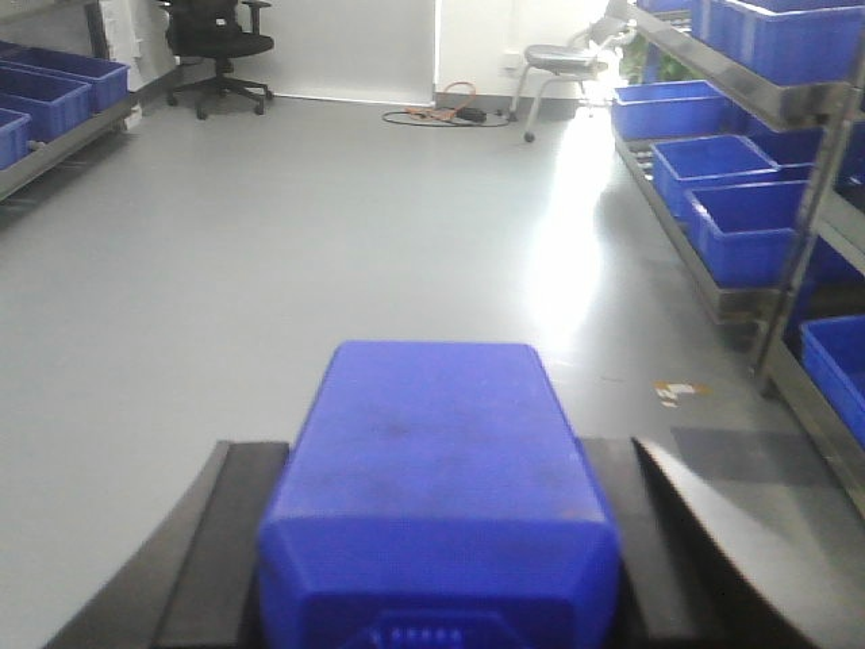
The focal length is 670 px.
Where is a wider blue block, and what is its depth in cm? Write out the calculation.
Location: (437, 517)
Endpoints: (273, 495), (602, 495)
Span in pixels = 602 - 273 = 329 px
True span ≈ 4.0 cm
Depth = focal length × true span / span in pixels = 670 × 4.0 / 329 = 8.1 cm
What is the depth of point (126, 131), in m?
3.49
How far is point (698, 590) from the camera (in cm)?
8.1
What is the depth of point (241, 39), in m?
3.72
